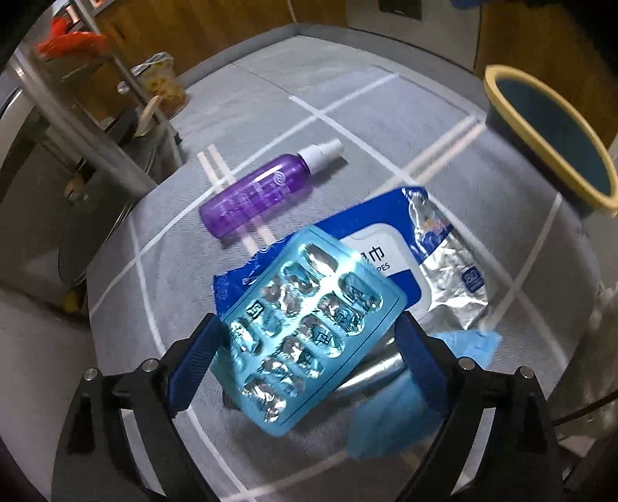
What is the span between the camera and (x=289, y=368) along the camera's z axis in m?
0.100

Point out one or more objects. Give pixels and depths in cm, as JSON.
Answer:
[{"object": "light-blue pill blister pack", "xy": [309, 328], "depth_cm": 10.5}, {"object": "crumpled blue face mask", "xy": [390, 421], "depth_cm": 8.0}, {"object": "purple spray bottle", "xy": [263, 193], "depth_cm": 16.9}, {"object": "grey checked cloth", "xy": [386, 128], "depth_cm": 19.9}]

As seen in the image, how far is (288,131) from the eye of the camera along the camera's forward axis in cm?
22.4

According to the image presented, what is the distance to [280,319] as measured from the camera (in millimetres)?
110

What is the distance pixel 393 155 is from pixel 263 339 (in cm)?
17.8

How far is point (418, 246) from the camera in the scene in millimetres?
133

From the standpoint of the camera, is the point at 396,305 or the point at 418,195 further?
the point at 418,195

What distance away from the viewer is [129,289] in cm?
19.4

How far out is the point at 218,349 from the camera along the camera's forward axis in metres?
0.112

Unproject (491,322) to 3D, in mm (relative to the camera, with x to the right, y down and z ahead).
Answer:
(124, 46, 118)

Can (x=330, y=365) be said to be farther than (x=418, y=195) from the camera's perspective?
No

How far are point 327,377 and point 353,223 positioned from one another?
0.296 ft

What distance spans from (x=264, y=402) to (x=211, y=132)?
2.580ft

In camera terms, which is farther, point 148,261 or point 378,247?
point 148,261

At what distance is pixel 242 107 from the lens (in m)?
0.683

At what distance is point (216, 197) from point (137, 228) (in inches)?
5.35

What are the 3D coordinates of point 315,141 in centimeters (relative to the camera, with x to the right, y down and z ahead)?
(0.9, -10.7, 21.0)

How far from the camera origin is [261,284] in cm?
12.0
